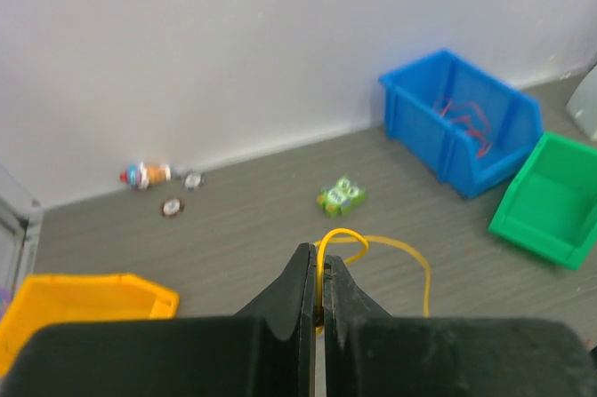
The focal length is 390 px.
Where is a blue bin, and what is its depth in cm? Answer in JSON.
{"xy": [432, 119], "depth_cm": 57.6}
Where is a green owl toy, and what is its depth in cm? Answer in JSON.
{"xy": [341, 195], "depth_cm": 60.8}
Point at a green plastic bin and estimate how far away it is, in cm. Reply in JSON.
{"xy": [552, 213], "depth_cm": 58.4}
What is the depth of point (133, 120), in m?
0.602
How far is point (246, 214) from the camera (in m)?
0.619
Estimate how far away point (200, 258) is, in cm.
57.2
